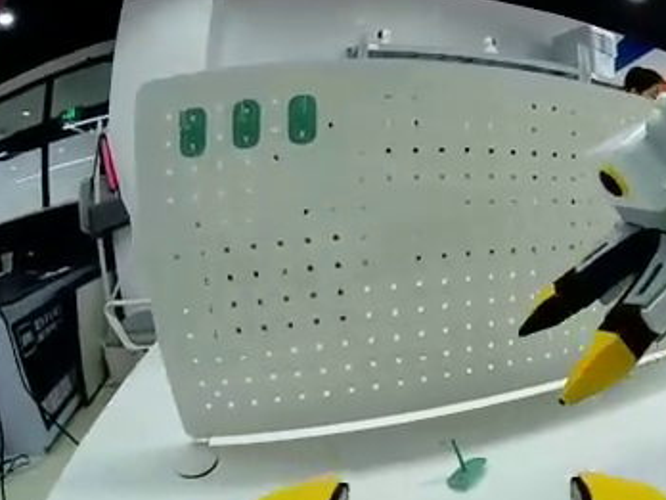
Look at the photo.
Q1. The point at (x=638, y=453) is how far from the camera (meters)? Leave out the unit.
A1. 0.261

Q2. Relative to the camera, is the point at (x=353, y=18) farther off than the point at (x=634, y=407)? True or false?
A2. true

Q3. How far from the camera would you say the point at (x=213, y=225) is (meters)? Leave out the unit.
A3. 0.365

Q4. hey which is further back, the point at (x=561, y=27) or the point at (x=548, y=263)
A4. point at (x=561, y=27)

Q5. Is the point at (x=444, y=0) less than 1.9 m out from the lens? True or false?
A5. false

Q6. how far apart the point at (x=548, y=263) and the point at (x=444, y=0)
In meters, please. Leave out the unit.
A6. 3.019

